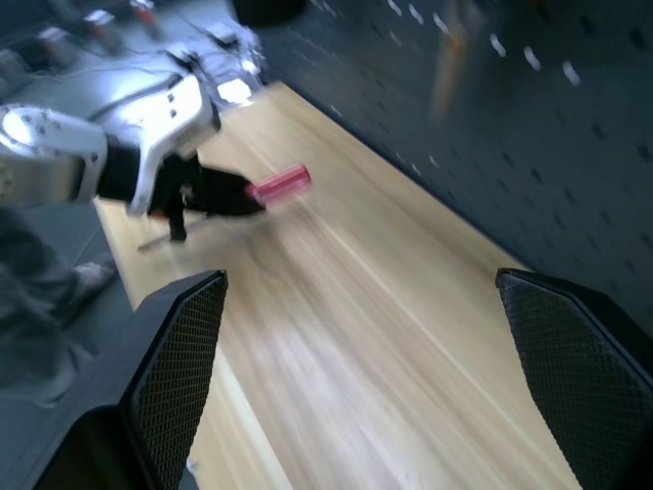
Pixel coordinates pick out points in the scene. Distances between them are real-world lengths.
How far is the spot at pixel [491, 399] to the spot at pixel [275, 463]? Roughly is fine. Use a full sentence.

The direct distance between the spot at pixel [491, 399] and the spot at pixel [275, 463] works out to 146mm.

Let me know the depth of the spot at pixel [546, 184]. Roughly is fine. Use a full sentence.

The spot at pixel [546, 184] sits 251mm from the camera.

What is the distance between the camera and the spot at pixel [547, 152]? Roughly is fine. Use a full sentence.

The distance between the camera and the spot at pixel [547, 152] comes out to 236mm.

